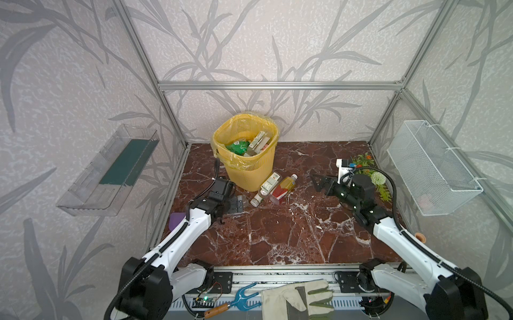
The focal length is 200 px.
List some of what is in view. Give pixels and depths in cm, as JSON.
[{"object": "white green work glove", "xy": [298, 301], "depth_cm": 70.5}]
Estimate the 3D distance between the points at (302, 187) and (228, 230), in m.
0.42
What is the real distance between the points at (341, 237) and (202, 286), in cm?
58.6
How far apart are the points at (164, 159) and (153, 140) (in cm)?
34.4
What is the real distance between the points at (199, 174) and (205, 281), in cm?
57.2
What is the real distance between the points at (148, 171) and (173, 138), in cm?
30.0
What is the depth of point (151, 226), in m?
0.94
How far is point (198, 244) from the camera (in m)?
0.85
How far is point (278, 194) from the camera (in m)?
0.93
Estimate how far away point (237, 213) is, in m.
0.93
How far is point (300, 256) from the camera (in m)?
0.82
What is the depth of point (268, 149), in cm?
82.1
